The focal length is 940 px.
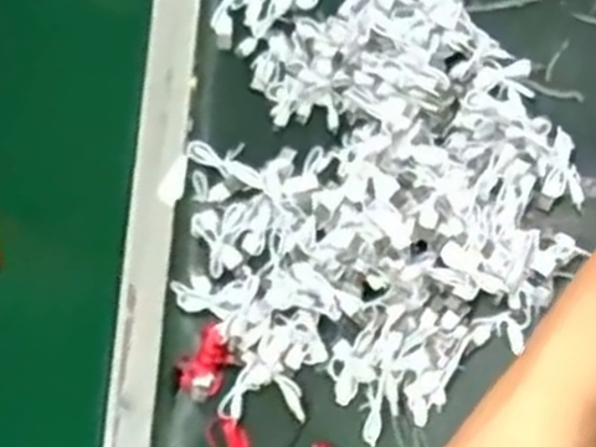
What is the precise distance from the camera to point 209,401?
78.1 centimetres

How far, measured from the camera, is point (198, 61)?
2.847 ft

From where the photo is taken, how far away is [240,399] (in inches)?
30.53

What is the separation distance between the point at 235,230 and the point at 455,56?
0.751 ft

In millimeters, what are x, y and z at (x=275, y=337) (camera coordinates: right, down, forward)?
(-14, 90, 771)

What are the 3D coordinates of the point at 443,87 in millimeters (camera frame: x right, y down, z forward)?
(118, -110, 760)

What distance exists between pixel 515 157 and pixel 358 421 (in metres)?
0.244

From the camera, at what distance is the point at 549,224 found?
29.12 inches

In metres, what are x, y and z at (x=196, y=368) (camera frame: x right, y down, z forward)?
(-0.074, 0.114, 0.787)

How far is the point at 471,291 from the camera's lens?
71.7cm

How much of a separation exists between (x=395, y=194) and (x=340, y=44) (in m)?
0.172

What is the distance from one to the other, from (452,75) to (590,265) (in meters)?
0.476

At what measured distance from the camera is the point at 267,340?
77.0cm

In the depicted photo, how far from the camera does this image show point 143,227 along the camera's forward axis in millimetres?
836

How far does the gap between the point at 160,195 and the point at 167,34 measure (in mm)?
151

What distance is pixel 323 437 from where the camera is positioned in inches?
29.67

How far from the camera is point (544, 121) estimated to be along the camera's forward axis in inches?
28.64

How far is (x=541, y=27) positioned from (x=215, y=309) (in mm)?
364
